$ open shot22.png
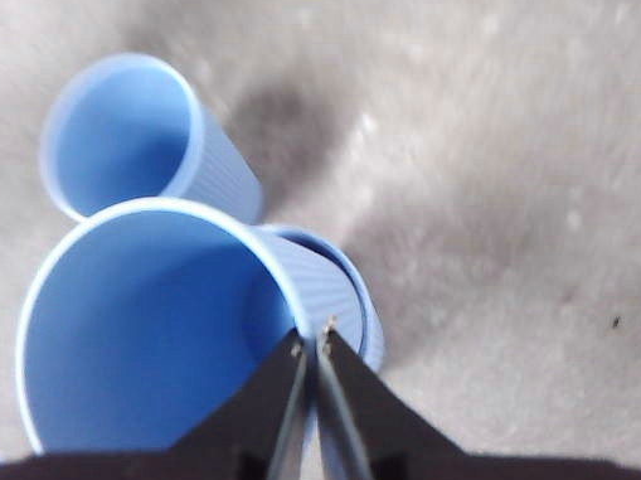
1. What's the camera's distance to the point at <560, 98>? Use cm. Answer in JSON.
{"value_cm": 32.1}
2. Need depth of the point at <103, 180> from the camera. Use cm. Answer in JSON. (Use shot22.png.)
{"value_cm": 30.1}
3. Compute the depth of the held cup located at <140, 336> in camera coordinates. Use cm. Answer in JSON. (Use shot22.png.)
{"value_cm": 18.9}
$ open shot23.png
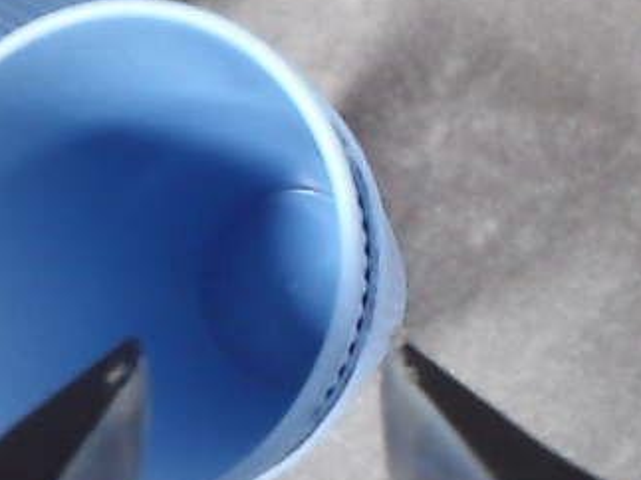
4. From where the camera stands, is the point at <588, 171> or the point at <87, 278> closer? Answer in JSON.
{"value": "point at <87, 278>"}
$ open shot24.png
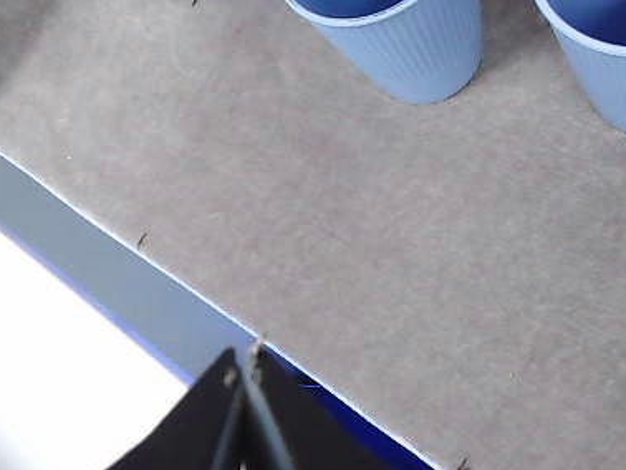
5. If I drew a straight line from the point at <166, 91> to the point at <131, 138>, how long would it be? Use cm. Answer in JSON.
{"value_cm": 3.7}
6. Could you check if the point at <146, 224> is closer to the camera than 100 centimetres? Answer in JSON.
{"value": true}
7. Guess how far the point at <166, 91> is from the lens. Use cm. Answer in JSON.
{"value_cm": 46.7}
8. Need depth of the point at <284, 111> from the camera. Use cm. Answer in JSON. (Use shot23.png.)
{"value_cm": 17.1}
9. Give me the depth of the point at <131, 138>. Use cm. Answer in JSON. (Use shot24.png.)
{"value_cm": 46.7}
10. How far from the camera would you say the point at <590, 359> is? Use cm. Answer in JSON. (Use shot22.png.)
{"value_cm": 28.9}
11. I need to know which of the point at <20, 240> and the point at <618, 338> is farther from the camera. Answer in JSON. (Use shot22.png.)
{"value": "point at <20, 240>"}
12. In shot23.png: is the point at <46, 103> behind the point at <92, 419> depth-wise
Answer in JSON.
{"value": true}
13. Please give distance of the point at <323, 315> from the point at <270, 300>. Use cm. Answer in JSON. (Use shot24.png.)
{"value_cm": 3.2}
